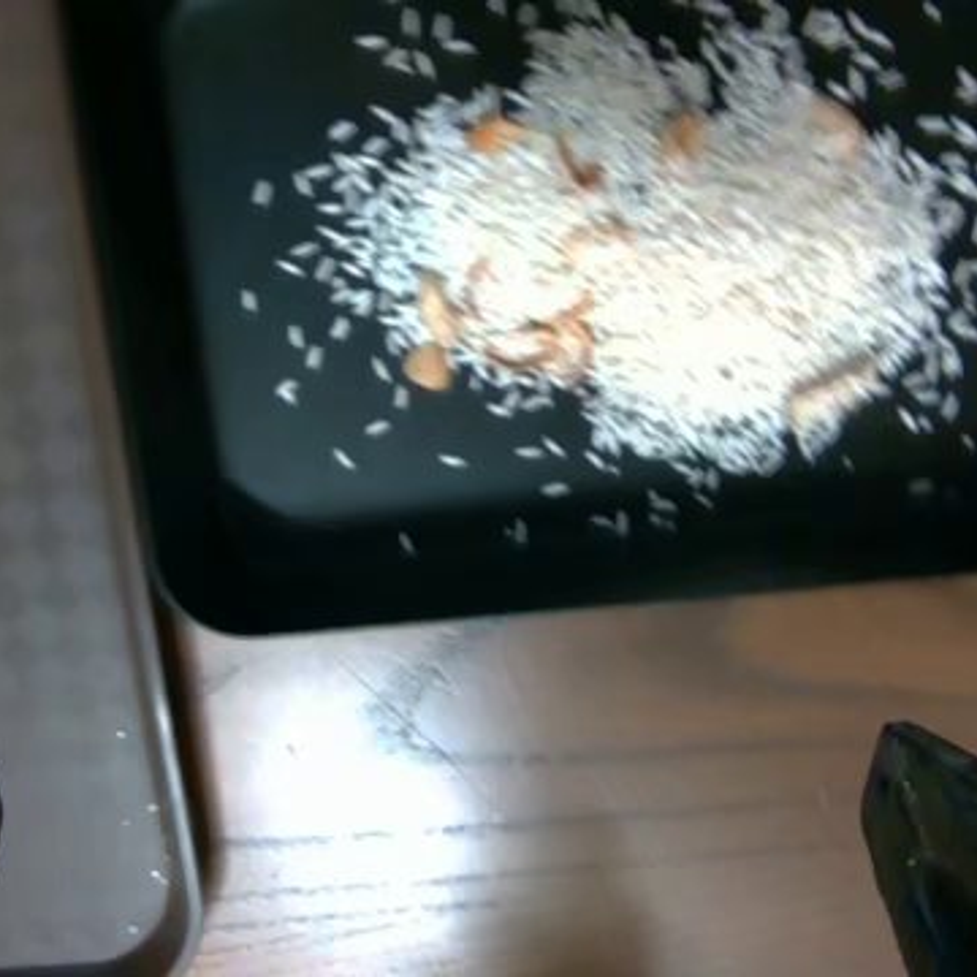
Input: lateral delta fingertips to the black tray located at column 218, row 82
Roughly is fine. Write numbers in words.
Output: Two inches left
Input: Estimate the vertical offset, in the gripper frame, from the end-effector axis to the black tray. Roughly is fine. Write numbers in words.
Output: Three inches up
Input: how far forward must the claw go to be level with the black tray
Roughly is fine. Write numbers in words.
Output: Eight inches
